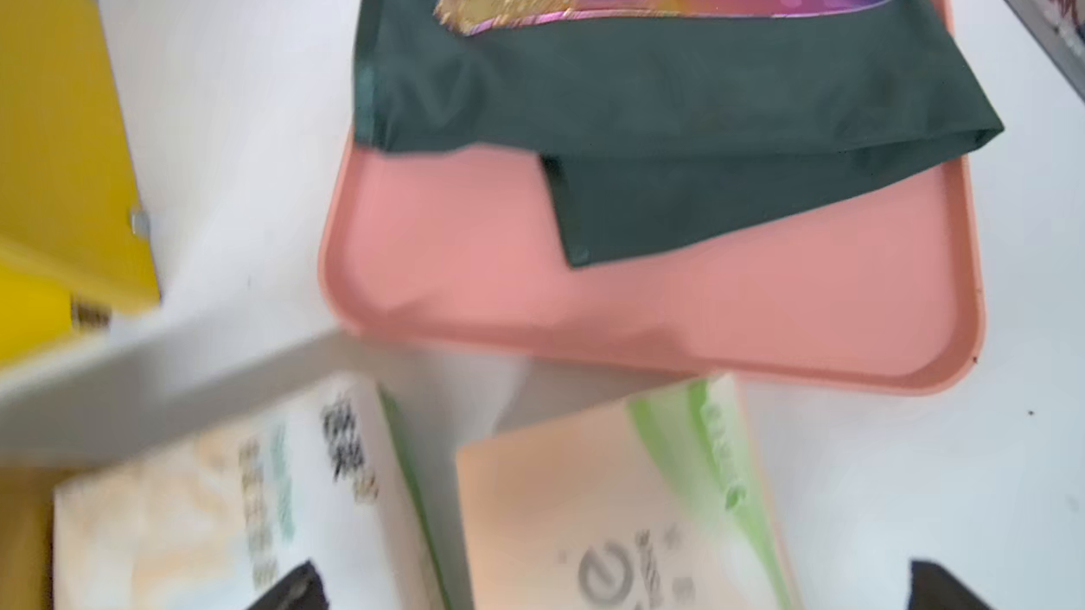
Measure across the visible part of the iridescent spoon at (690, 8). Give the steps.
Real size ≈ 20.6 cm
Edges: (434, 8), (866, 8)
Apparent size = 866 - 434 = 432 px
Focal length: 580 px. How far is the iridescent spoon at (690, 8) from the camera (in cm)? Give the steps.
Depth = focal length * real size / apparent size = 580 * 20.6 / 432 = 27.7 cm
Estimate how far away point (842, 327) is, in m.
0.239
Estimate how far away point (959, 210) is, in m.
0.252
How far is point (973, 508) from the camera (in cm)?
22.1
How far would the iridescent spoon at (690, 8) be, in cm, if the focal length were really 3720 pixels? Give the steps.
Depth = focal length * real size / apparent size = 3720 * 20.6 / 432 = 177.4 cm
